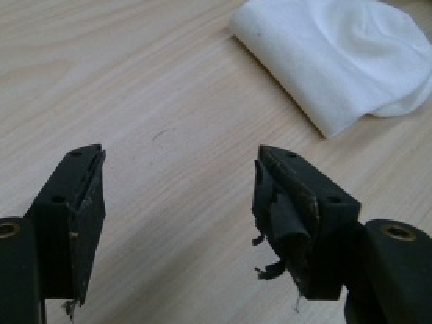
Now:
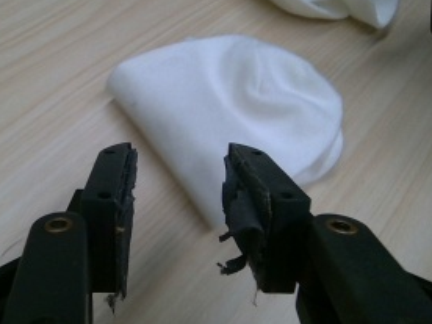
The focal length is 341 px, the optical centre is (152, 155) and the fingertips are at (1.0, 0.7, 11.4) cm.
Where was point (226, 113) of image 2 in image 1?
[334, 49]
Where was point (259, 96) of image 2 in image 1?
[364, 36]
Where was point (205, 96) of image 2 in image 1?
[318, 33]
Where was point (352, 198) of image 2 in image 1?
out of view
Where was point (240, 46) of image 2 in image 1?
out of view
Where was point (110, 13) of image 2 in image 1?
out of view
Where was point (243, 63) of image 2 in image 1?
[348, 11]
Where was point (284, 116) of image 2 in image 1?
[384, 55]
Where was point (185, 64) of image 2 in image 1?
[300, 9]
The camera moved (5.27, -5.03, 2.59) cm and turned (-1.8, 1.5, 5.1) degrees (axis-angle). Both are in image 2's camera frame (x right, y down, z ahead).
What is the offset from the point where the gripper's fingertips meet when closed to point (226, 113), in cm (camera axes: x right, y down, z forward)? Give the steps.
Same point in image 1: (334, 49)
Lens distortion: small
Corrected for the turn = (334, 49) rotated by (1.8, -1.5, -5.1) degrees = (314, 23)
Disparity in y = 23 - 113 = -90 px
Pixels from centre = 23 - 155 = -132 px
Depth = (focal length · move down - pixels from centre · move ahead) / disparity = (341 · (-5.03) - (-132) · 2.59) / (-90) = (-1715.23 - (-341.88)) / (-90) = -1373.35 / (-90) = 15.3 cm
Right of the camera = (x - centre x) · depth / focal length = (226 - 152) · 15.3 / 341 = 3.3 cm
Down from the camera = (y - centre y) · depth / focal length = (113 - 155) · 15.3 / 341 = -1.9 cm
From the fingertips = (right, down, depth) - fingertips = (3.3, -1.9, 15.3) - (1.0, 0.7, 11.4) = (2.3, -2.6, 3.9) cm
Between the fingers? no
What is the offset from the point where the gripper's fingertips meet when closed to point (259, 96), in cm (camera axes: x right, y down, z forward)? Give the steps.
Same point in image 1: (364, 36)
Lens distortion: small
Corrected for the turn = (364, 36) rotated by (1.8, -1.5, -5.1) degrees = (343, 8)
Disparity in y = 8 - 96 = -88 px
Pixels from centre = 8 - 155 = -147 px
Depth = (focal length · move down - pixels from centre · move ahead) / disparity = (341 · (-5.03) - (-147) · 2.59) / (-88) = (-1715.23 - (-380.73)) / (-88) = -1334.5 / (-88) = 15.2 cm
Right of the camera = (x - centre x) · depth / focal length = (259 - 152) · 15.2 / 341 = 4.8 cm
Down from the camera = (y - centre y) · depth / focal length = (96 - 155) · 15.2 / 341 = -2.6 cm
From the fingertips = (right, down, depth) - fingertips = (4.8, -2.6, 15.2) - (1.0, 0.7, 11.4) = (3.8, -3.3, 3.8) cm
Between the fingers? no
